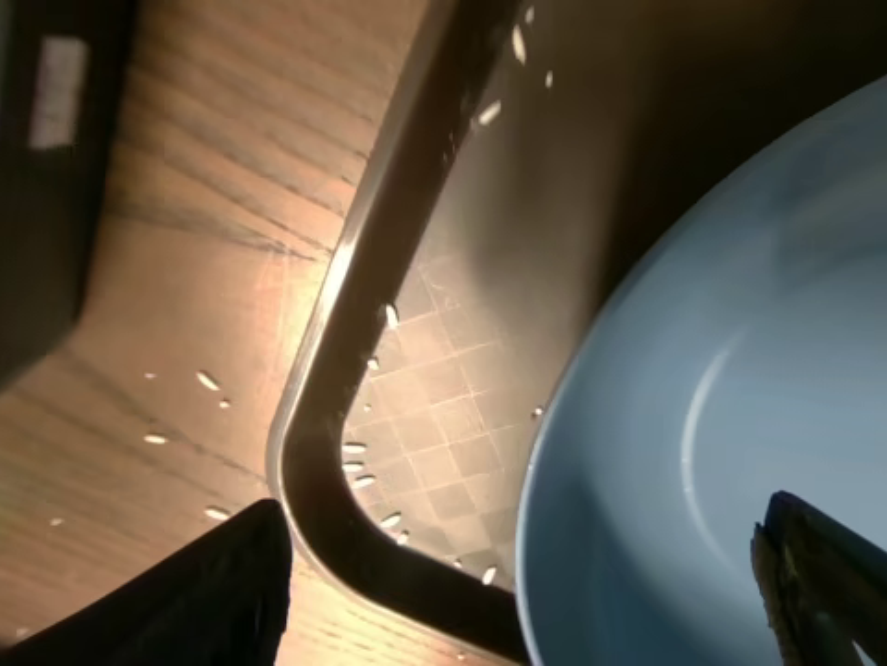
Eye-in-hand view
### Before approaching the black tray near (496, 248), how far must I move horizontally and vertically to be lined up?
left by 0.5 cm, then up by 2.7 cm

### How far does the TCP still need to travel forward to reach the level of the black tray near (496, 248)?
7.4 cm

